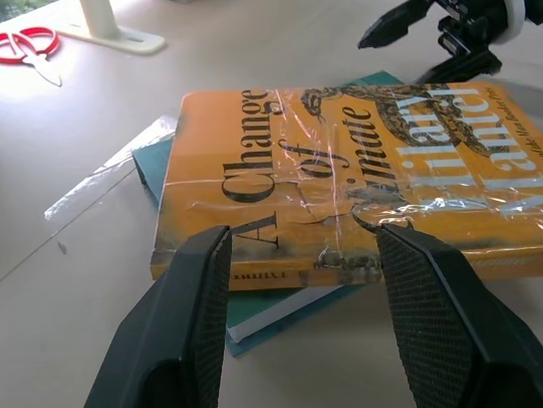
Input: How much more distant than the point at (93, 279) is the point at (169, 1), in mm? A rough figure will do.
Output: 308 mm
